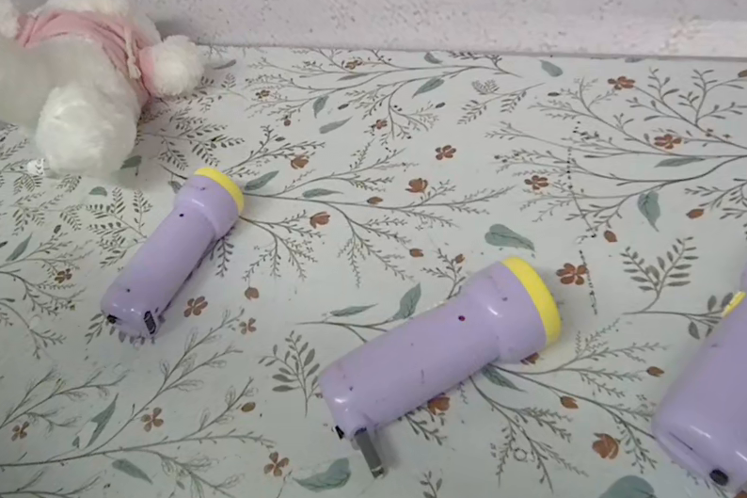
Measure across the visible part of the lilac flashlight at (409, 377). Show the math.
True size ≈ 12.1 cm
Endpoints: (338, 433), (539, 277)
Size in the image = √((539 - 338)² + (433 - 277)²) = 254 px
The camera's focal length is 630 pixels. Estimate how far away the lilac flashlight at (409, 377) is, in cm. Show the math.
Depth = focal length · true size / size in the image = 630 · 12.1 / 254 = 30.0 cm
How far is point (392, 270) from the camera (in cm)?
40.4
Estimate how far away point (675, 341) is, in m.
0.318
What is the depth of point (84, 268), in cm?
48.5
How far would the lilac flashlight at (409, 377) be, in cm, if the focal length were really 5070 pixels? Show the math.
Depth = focal length · true size / size in the image = 5070 · 12.1 / 254 = 241.5 cm
